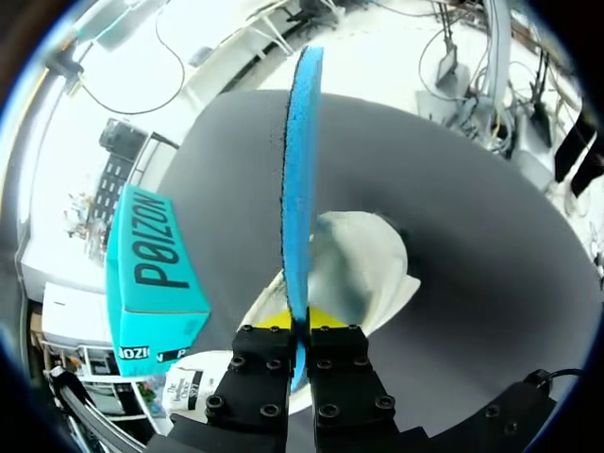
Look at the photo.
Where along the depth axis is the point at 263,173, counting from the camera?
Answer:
I'd estimate 0.303 m.
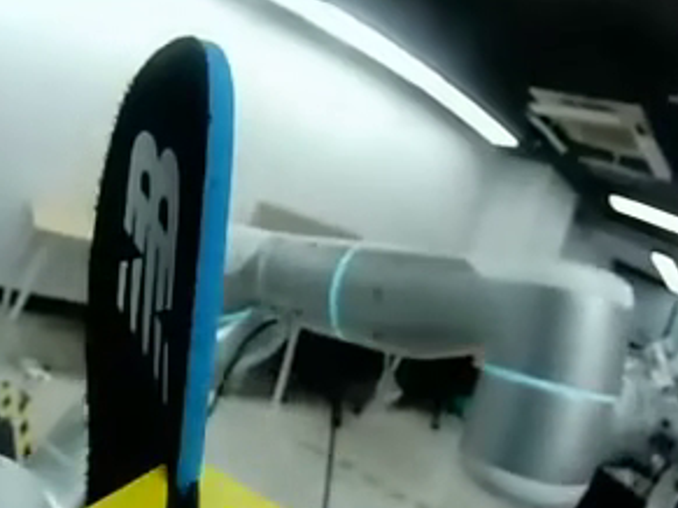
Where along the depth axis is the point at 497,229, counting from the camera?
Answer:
I'd estimate 4.856 m.
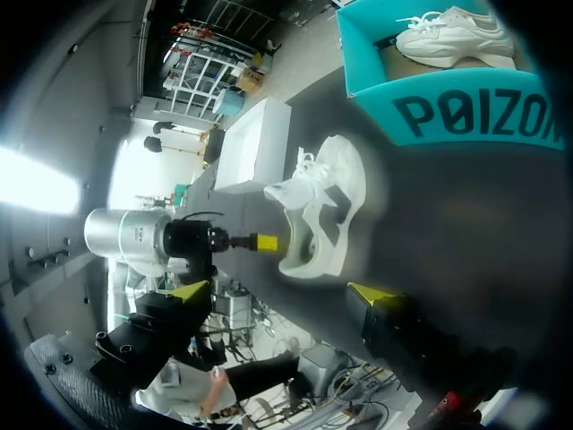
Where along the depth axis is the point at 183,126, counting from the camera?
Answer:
I'd estimate 3.954 m.
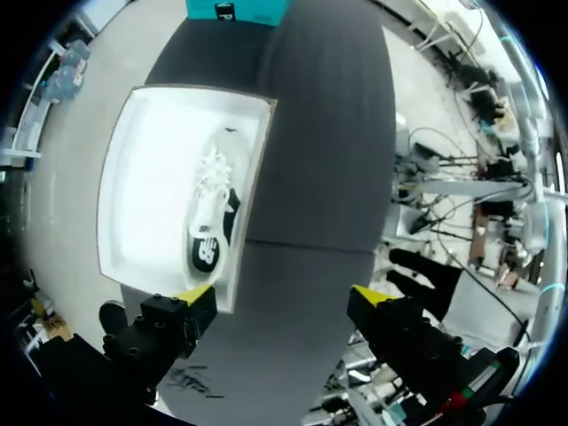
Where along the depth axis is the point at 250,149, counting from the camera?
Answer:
I'd estimate 0.358 m.
